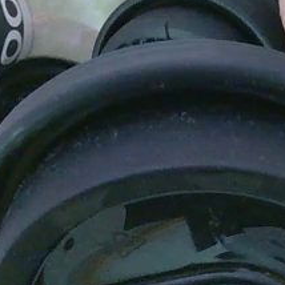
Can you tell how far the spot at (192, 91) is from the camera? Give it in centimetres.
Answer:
7.8
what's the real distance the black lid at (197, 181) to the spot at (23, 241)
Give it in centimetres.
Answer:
2.6
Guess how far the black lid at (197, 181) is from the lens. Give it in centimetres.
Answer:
6.9
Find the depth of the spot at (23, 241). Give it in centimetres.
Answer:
7.4
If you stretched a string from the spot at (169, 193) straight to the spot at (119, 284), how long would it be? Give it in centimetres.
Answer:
2.0
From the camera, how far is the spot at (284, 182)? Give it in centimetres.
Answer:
6.9
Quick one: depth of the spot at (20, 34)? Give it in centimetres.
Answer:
28.8
